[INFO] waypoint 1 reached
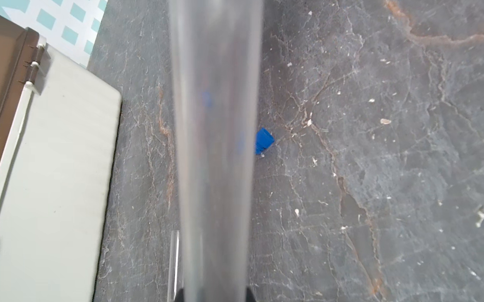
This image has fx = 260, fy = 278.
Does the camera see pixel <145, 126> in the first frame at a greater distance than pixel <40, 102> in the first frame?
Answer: Yes.
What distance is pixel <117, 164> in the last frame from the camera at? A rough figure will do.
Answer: I'd say 36cm.
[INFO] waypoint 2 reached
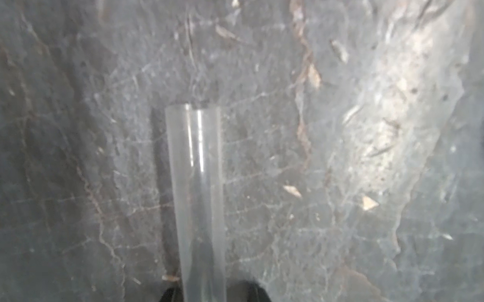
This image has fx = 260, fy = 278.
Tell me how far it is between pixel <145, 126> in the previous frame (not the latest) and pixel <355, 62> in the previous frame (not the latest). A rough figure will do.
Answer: About 26cm.
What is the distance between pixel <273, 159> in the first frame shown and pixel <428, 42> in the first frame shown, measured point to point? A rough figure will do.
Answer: My estimate is 14cm.
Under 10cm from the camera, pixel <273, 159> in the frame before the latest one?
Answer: No.
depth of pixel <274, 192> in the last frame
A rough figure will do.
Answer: About 9cm.
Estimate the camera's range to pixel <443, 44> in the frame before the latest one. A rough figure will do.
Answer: 20cm.
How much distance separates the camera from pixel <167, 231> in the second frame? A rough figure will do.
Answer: The camera is 9cm from pixel <167, 231> in the second frame.
